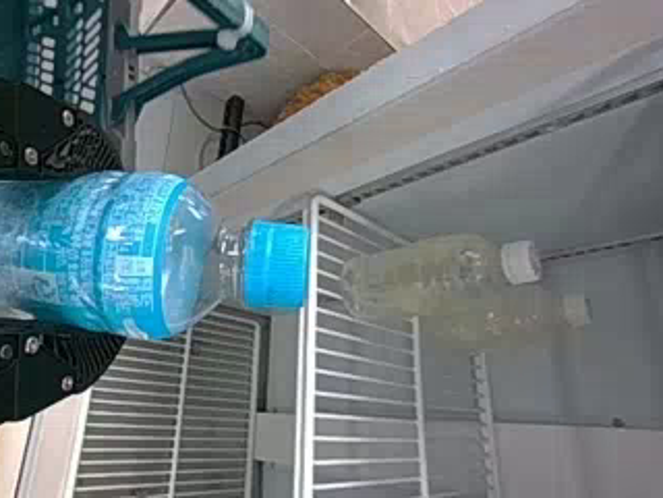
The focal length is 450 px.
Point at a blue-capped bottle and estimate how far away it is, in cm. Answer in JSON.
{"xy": [104, 254], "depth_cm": 13.4}
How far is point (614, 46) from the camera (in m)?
0.245
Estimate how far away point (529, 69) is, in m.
0.265
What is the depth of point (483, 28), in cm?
26.0
